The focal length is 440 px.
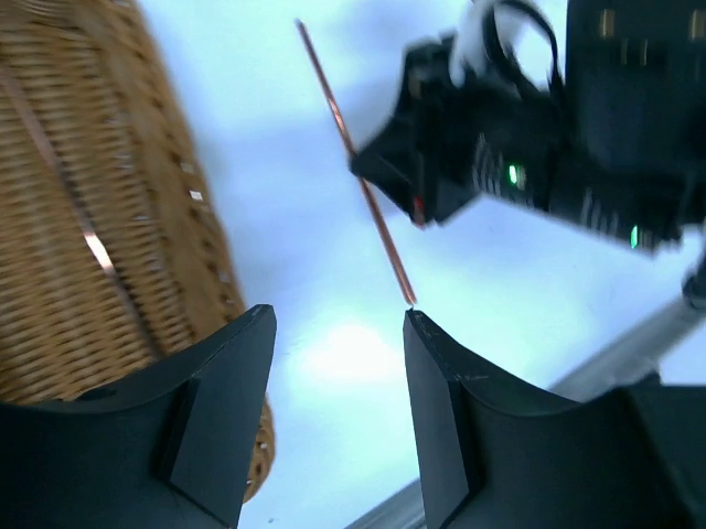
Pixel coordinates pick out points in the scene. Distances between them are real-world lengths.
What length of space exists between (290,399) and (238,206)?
0.145m

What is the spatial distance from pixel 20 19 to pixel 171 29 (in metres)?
0.075

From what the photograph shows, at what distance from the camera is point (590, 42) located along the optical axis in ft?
0.441

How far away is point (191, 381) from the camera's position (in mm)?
82

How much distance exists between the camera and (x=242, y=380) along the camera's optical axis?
113 millimetres

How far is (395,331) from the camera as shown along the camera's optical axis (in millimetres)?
365

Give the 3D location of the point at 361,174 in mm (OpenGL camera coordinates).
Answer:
(6, 69, -319)

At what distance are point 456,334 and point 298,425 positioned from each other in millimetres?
165

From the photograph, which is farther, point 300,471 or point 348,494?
point 348,494

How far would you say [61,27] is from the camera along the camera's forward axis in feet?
0.739

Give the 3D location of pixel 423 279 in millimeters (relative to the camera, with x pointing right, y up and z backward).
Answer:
(60, -9, -374)

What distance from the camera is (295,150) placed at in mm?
307

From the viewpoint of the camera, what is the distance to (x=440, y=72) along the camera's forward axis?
210 mm

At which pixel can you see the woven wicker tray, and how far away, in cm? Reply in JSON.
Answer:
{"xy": [99, 222], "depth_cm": 24.5}

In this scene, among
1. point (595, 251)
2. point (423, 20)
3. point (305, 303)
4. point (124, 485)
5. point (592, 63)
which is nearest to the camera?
point (124, 485)

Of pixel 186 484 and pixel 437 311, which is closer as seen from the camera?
pixel 186 484

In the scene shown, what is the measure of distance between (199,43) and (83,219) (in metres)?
0.129

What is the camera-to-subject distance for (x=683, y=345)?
61.9cm
